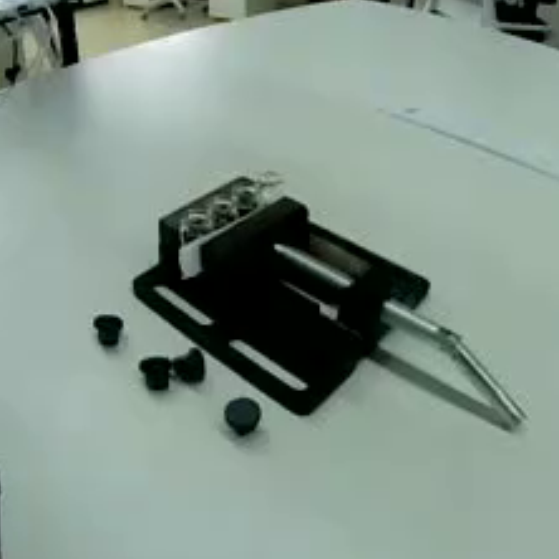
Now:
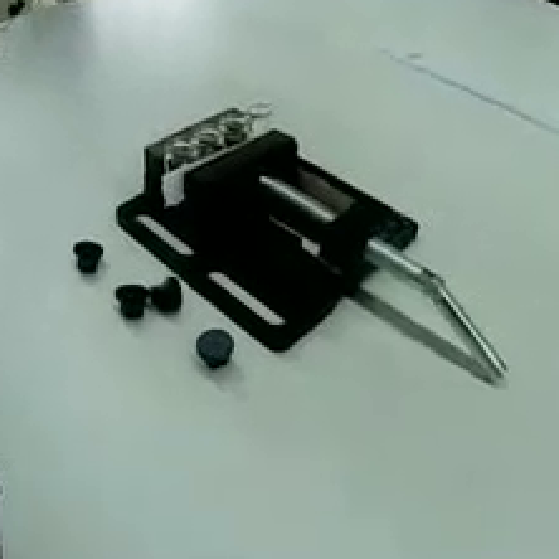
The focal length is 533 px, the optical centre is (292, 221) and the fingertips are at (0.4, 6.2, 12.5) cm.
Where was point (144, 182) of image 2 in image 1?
[160, 254]
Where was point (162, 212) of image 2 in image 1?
[180, 284]
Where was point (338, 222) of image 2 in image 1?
[355, 287]
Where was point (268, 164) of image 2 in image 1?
[281, 232]
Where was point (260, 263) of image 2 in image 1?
[279, 329]
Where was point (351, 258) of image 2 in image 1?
[368, 320]
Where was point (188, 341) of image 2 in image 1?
[215, 410]
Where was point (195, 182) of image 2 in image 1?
[211, 253]
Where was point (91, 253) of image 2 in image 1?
[112, 326]
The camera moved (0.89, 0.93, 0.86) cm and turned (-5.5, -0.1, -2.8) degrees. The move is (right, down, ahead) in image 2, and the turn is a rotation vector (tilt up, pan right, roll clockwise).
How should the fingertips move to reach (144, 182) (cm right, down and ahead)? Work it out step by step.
Match in image 1: (160, 254)
Lens distortion: too large to triangulate
Estimated depth ~ 33.3 cm
Right of the camera ~ -9.5 cm
Down from the camera ~ -2.5 cm
From the fingertips = (right, down, depth) - fingertips = (-9.5, -2.5, 33.3) - (0.4, 6.2, 12.5) = (-9.9, -8.7, 20.8) cm
If I closed now, would that point be between the fingertips? no
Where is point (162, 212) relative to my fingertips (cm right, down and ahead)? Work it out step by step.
Match in image 1: (180, 284)
Lens distortion: too large to triangulate
Estimated depth ~ 33.1 cm
Right of the camera = (x - centre x) * depth / focal length = (162 - 292) * 33.1 / 533 = -8.1 cm
Down from the camera = (y - centre y) * depth / focal length = (212 - 221) * 33.1 / 533 = -0.6 cm
From the fingertips = (right, down, depth) - fingertips = (-8.1, -0.6, 33.1) - (0.4, 6.2, 12.5) = (-8.5, -6.8, 20.6) cm
If I closed now, would that point be between the fingertips? no
